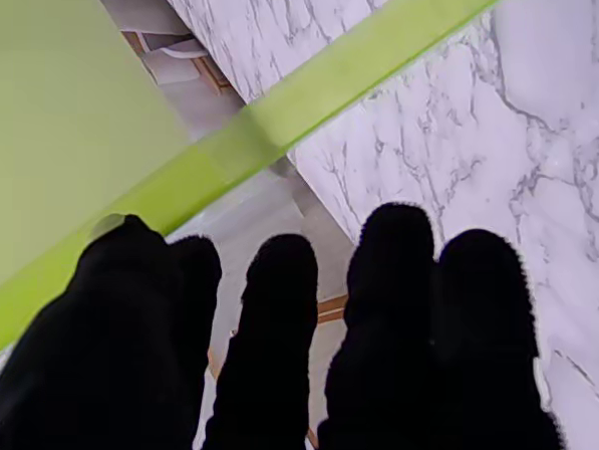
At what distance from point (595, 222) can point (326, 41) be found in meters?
0.233

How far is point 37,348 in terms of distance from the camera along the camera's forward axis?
2.72 inches

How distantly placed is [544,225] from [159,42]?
2.366 feet

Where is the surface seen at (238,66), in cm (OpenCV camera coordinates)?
(-7.6, -18.9, 66.0)

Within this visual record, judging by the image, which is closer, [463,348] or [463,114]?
[463,348]

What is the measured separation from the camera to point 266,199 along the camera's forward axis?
0.675 m

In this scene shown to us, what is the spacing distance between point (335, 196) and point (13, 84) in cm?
40.5

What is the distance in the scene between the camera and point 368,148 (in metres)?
0.421

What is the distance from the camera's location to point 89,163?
15.1cm

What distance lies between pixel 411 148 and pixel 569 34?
0.489ft

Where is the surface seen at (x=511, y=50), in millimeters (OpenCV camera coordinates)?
(88, -74, 249)

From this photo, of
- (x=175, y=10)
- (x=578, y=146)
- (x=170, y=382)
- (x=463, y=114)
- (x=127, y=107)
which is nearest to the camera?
(x=170, y=382)

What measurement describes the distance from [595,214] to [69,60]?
21.3cm

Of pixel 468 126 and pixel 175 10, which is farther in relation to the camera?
pixel 175 10

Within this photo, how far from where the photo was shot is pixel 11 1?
0.153 m

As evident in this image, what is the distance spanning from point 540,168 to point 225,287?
0.434 m

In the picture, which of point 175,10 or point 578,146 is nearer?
point 578,146

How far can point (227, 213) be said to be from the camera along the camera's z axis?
0.676 m

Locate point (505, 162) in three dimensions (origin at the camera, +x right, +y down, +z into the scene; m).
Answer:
(0.099, -0.030, 0.285)

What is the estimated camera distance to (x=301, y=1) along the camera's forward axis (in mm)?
422

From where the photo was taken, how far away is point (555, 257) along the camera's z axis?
0.280 meters

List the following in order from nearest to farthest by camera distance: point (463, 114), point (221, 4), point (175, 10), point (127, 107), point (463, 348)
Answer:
point (463, 348)
point (127, 107)
point (463, 114)
point (221, 4)
point (175, 10)

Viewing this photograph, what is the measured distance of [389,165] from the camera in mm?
400
